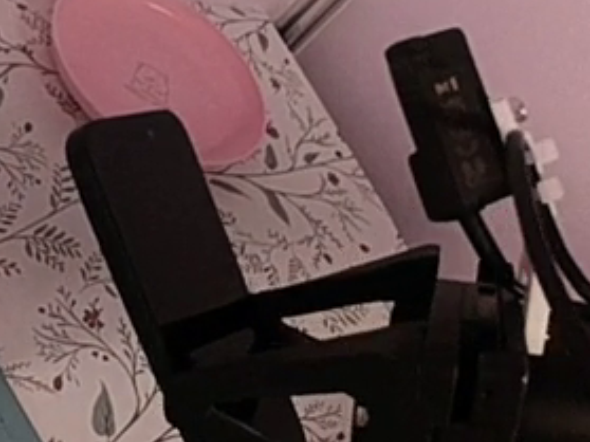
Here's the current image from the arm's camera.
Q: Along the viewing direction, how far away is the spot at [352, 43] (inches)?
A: I'd estimate 30 in.
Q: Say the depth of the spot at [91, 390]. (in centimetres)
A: It's about 39 cm away.
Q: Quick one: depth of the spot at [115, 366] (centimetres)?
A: Maybe 40 cm.
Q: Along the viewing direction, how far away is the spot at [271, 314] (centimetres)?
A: Looks like 27 cm.
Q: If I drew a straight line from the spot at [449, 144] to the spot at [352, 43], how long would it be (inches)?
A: Somewhere around 24 in.
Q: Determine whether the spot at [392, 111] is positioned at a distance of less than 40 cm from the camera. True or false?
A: False
